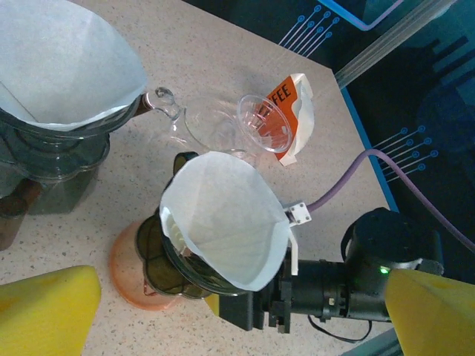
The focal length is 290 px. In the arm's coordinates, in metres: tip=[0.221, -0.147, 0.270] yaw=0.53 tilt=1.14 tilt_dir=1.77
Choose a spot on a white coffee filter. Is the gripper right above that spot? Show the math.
White coffee filter: at (223, 214)
Where the gripper would land: (82, 329)
Gap right in the picture ~ 0.050 m
Gap up in the picture ~ 0.073 m
Picture right, in the arm's axes = (cos(yaw), sin(yaw)) = (cos(0.53), sin(0.53)) = (0.863, 0.506)
Picture up, in the arm's axes = (-sin(yaw), cos(yaw)) = (-0.506, 0.863)
Move = gap right * picture right + gap up * picture up = 0.050 * (0.863, 0.506) + 0.073 * (-0.506, 0.863) = (0.006, 0.088) m
Target = tip + move = (0.221, -0.147) + (0.006, 0.088) = (0.227, -0.059) m
Length of the move = sqrt(0.006**2 + 0.088**2) = 0.088 m
Lined up (within 0.02 m)? 0.088 >= 0.02, so no
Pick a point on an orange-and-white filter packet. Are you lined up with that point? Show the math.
Orange-and-white filter packet: at (297, 110)
Where the gripper would land: (82, 329)
Gap right in the picture ~ 0.231 m
Gap up in the picture ~ 0.345 m
Picture right, in the arm's axes = (cos(yaw), sin(yaw)) = (cos(0.53), sin(0.53)) = (0.863, 0.506)
Picture up, in the arm's axes = (-sin(yaw), cos(yaw)) = (-0.506, 0.863)
Move = gap right * picture right + gap up * picture up = 0.231 * (0.863, 0.506) + 0.345 * (-0.506, 0.863) = (0.025, 0.415) m
Target = tip + move = (0.221, -0.147) + (0.025, 0.415) = (0.246, 0.268) m
Length of the move = sqrt(0.025**2 + 0.415**2) = 0.416 m
Lined up (within 0.02 m)? 0.416 >= 0.02, so no
